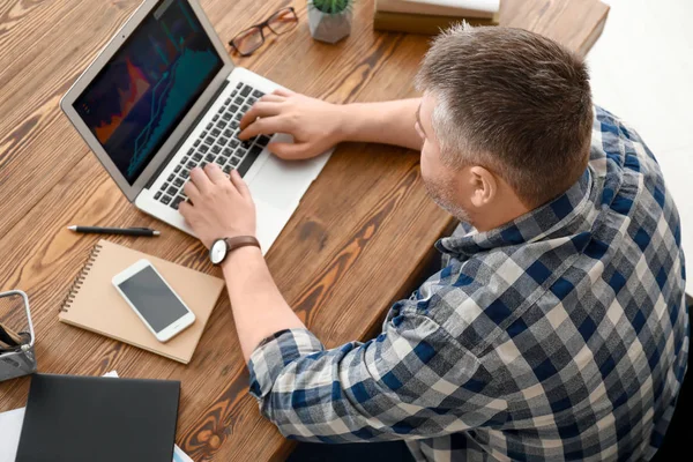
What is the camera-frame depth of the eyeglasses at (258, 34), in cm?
154.1
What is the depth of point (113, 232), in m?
1.312
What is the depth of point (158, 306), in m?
1.241
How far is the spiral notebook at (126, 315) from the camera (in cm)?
124.4
